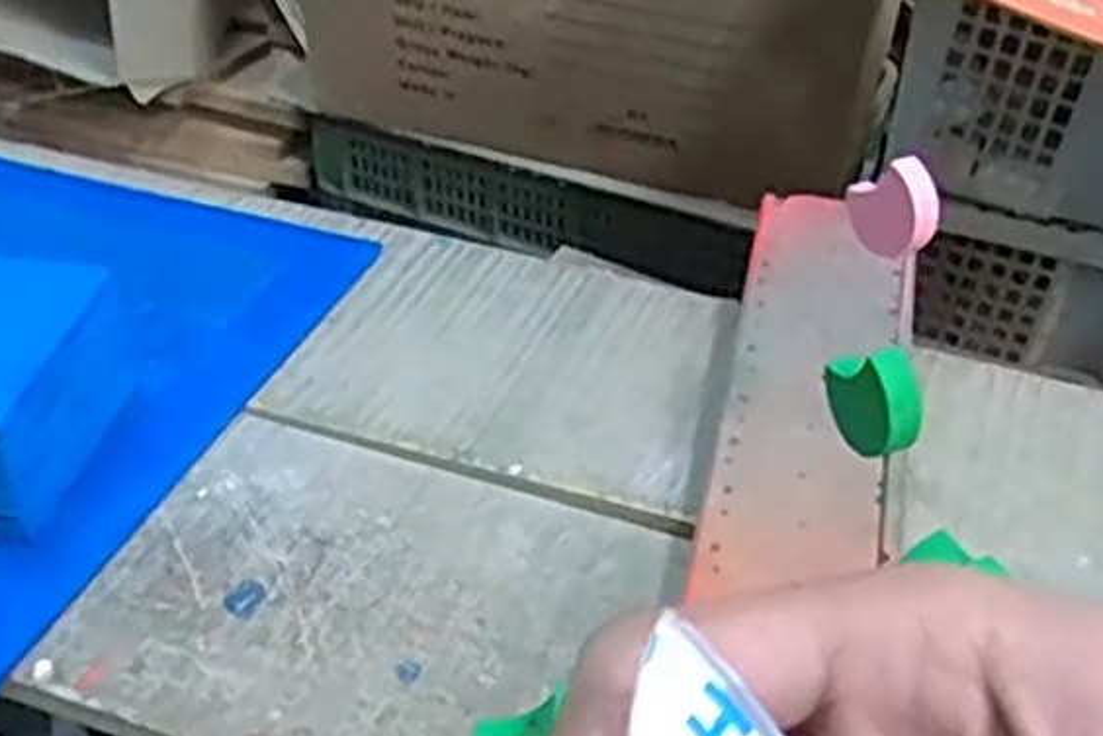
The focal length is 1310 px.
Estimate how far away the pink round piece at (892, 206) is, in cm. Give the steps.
Edges: (855, 233), (936, 185)
Real span: about 3.9 cm
Span in pixels = sqrt((936 - 855)^2 + (233 - 185)^2) = 94 px
Depth = focal length * real span / span in pixels = 1310 * 3.9 / 94 = 54.4 cm
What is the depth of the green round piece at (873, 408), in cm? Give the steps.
Edges: (860, 354), (882, 456)
Real span: about 3.5 cm
Span in pixels = sqrt((882 - 860)^2 + (456 - 354)^2) = 104 px
Depth = focal length * real span / span in pixels = 1310 * 3.5 / 104 = 44.1 cm
